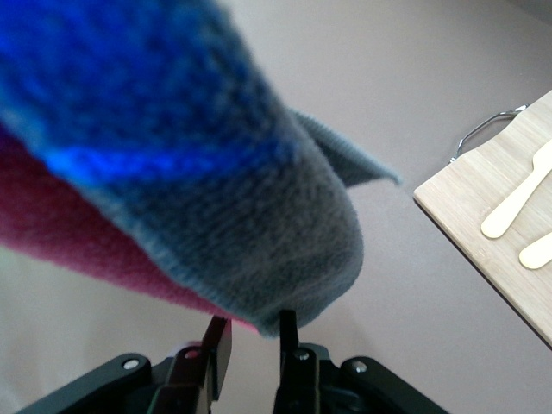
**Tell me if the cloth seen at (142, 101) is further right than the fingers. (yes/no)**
No.

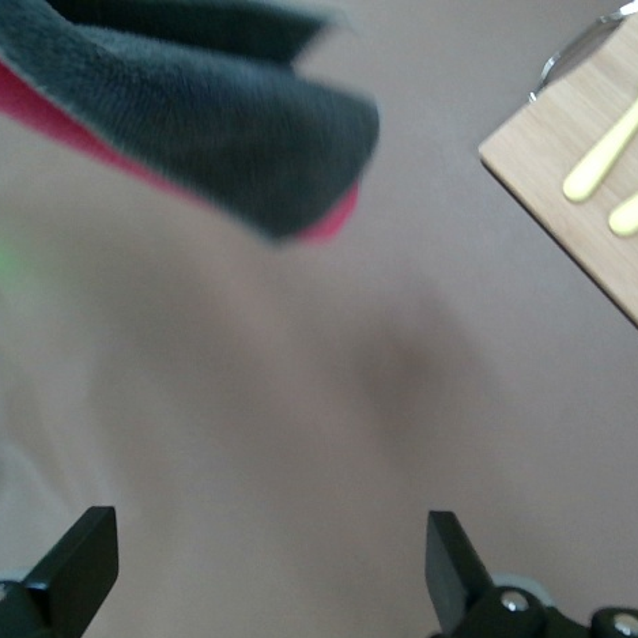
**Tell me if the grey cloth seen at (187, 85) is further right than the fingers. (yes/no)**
No.

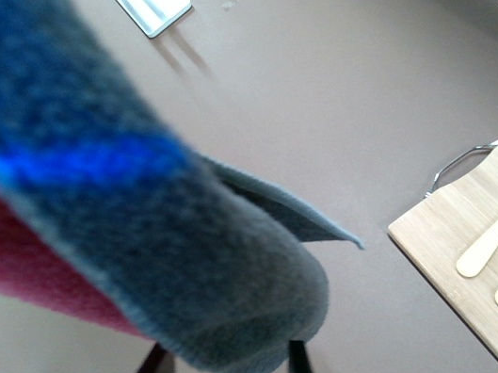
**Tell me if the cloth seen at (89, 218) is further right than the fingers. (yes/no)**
No.

